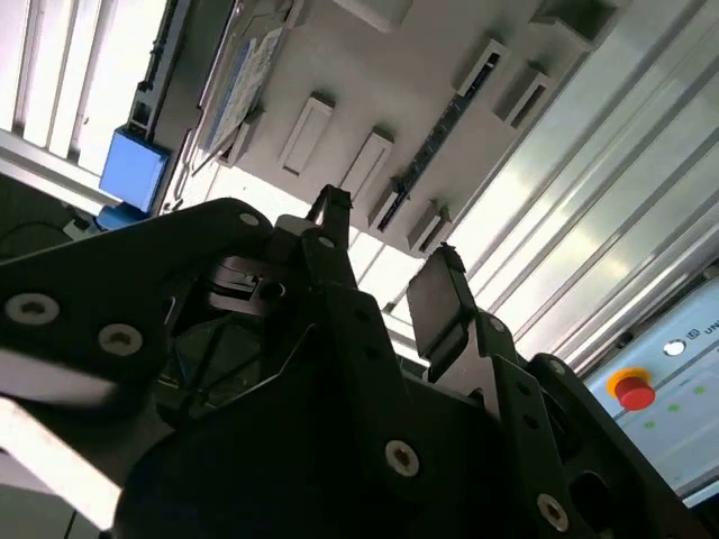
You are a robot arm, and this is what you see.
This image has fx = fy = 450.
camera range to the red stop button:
373 mm
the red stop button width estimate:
28 mm
